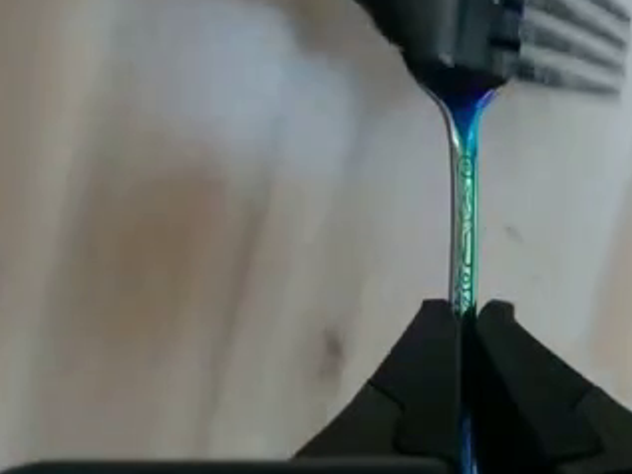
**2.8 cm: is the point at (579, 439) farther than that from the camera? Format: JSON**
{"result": true}

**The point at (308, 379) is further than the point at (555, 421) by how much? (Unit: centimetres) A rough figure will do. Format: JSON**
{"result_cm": 8}

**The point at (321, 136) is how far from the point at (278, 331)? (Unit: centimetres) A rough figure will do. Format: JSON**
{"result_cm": 4}

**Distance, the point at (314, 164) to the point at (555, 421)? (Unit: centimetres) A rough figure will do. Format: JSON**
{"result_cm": 8}

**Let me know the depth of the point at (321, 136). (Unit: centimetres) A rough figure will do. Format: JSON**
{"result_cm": 13}

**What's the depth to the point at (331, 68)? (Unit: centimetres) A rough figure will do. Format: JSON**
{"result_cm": 13}

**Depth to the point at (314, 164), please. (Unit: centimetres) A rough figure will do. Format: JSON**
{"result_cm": 13}

